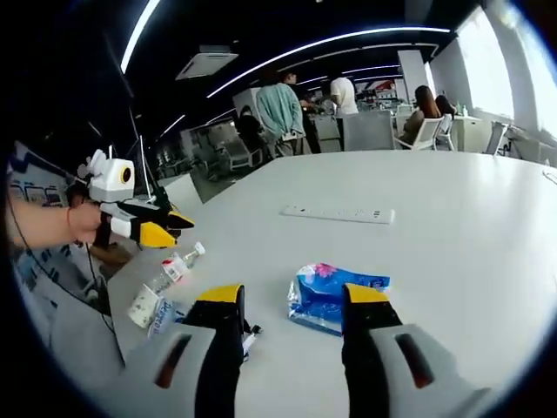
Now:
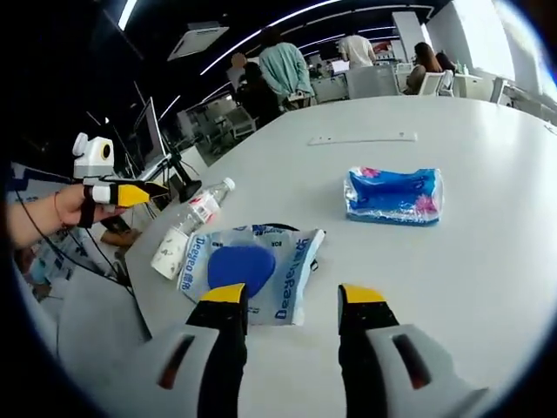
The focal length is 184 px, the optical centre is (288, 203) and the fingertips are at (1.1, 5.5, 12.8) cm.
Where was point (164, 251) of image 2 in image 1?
[137, 305]
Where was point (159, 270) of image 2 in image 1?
[134, 320]
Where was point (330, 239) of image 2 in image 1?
[269, 334]
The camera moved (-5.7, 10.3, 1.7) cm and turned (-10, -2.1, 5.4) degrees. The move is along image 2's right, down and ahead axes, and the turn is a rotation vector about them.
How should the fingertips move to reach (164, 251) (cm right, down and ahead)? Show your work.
Same point in image 1: (137, 305)
Lens distortion: too large to triangulate
Estimated depth ≈ 24.6 cm
Right of the camera ≈ -20.7 cm
Down from the camera ≈ 7.9 cm
Offset = (right, down, depth) - fingertips = (-20.7, 7.9, 24.6) - (1.1, 5.5, 12.8) = (-21.8, 2.4, 11.8) cm
Between the fingers? no
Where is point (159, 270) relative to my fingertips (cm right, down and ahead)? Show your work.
Same point in image 1: (134, 320)
Lens distortion: too large to triangulate
Estimated depth ≈ 23.0 cm
Right of the camera ≈ -21.0 cm
Down from the camera ≈ 10.9 cm
Offset = (right, down, depth) - fingertips = (-21.0, 10.9, 23.0) - (1.1, 5.5, 12.8) = (-22.1, 5.4, 10.2) cm
Between the fingers? no
